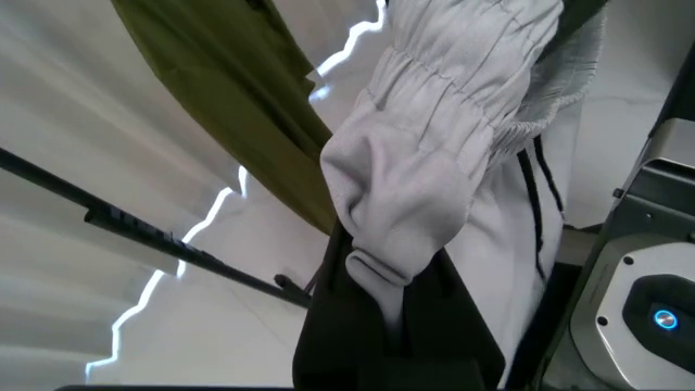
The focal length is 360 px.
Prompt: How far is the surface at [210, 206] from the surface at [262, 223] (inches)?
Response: 10.8 inches

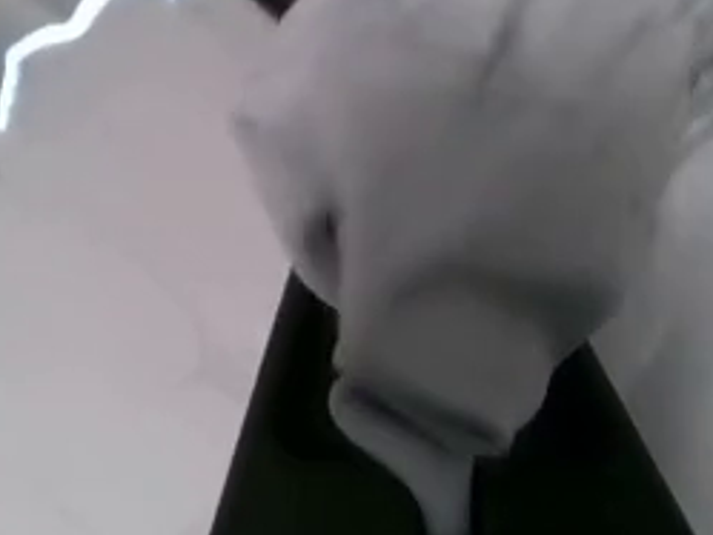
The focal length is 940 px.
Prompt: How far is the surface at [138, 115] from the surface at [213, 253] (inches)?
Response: 10.5 inches

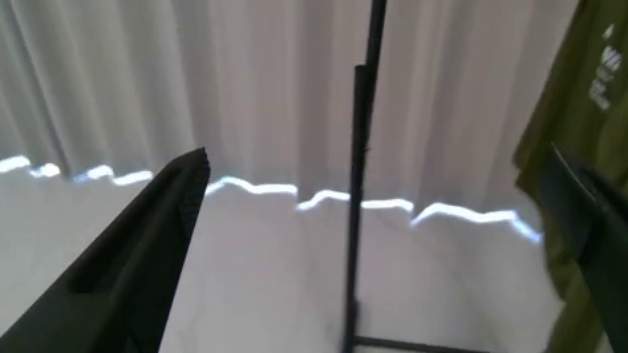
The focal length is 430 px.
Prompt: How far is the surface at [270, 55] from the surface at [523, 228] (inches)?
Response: 40.2 inches

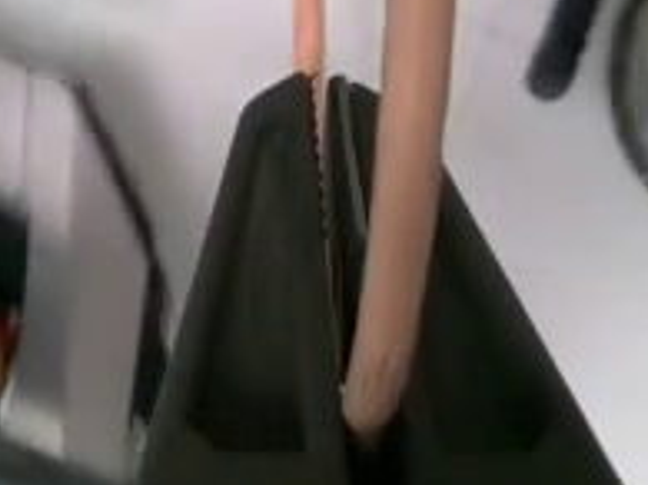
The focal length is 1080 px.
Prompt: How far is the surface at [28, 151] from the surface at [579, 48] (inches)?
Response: 21.2 inches

